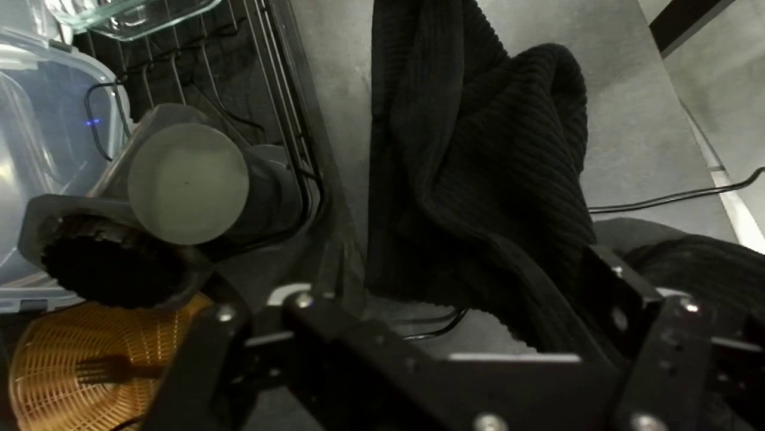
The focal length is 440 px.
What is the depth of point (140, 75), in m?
0.380
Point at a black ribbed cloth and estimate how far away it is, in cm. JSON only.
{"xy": [482, 234], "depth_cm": 25.4}
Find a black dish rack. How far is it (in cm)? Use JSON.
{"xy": [213, 64], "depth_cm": 37.7}
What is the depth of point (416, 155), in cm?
31.8
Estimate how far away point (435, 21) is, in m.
0.343
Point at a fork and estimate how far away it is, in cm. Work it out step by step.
Location: (107, 369)
Edge pixels: (119, 355), (120, 383)
Apparent size = sqrt((120 - 119)**2 + (383 - 355)**2) = 28 px
Actual size ~ 2.7 cm
Distance from the camera = focal length * actual size / apparent size = 440 * 2.7 / 28 = 42.4 cm
